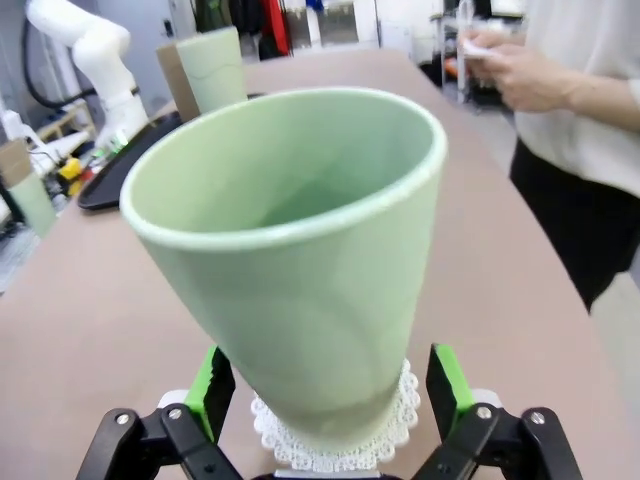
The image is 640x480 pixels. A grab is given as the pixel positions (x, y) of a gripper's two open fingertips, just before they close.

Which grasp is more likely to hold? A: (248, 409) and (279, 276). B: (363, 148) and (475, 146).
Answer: A

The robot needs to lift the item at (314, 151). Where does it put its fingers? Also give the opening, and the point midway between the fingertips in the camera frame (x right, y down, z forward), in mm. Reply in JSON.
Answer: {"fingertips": [[293, 274], [404, 378]], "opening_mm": 41, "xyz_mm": [4, 15, 82]}

